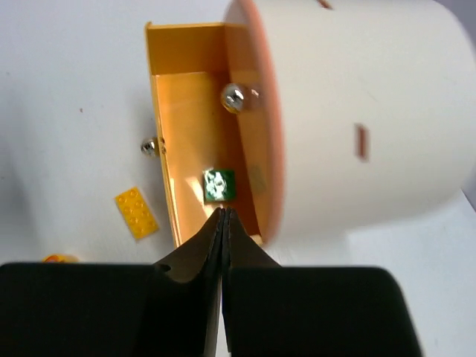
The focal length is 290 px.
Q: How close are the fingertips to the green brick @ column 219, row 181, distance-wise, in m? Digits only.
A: 0.149
